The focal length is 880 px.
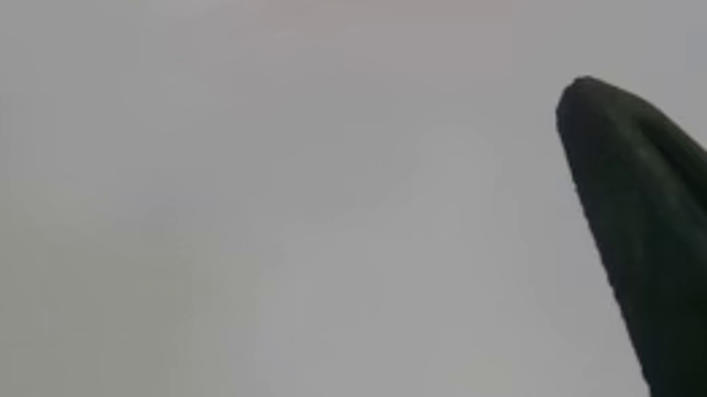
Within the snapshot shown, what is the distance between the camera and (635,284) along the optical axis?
11.0 centimetres

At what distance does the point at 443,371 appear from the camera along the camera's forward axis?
0.889 ft

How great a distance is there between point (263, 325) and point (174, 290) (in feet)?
0.098

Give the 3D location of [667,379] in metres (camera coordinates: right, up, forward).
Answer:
(0.033, -0.019, 0.105)

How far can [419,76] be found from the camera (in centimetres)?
36.9

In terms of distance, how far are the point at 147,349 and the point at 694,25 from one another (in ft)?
0.955

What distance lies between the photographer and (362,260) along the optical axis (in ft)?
0.967

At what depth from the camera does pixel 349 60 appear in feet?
1.213

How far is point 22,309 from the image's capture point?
0.258 meters

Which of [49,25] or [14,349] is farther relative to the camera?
[49,25]

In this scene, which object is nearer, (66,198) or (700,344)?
(700,344)

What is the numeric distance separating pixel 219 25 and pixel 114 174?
10.1cm

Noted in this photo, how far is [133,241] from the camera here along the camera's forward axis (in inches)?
11.17

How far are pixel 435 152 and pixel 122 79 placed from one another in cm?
12.4

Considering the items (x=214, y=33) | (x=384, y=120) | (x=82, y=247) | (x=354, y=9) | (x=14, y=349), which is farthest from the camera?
(x=354, y=9)

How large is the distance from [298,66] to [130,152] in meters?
0.085

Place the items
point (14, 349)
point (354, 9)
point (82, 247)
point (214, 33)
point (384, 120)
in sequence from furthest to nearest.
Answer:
point (354, 9), point (214, 33), point (384, 120), point (82, 247), point (14, 349)

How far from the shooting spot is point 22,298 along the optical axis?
0.261 metres

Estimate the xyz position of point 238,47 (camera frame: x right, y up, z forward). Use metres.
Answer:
(-0.048, 0.064, 0.365)

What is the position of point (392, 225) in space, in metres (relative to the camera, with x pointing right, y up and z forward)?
(0.012, -0.009, 0.308)

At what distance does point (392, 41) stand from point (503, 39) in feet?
0.159

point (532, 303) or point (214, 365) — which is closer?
point (214, 365)

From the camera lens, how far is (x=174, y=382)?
251mm
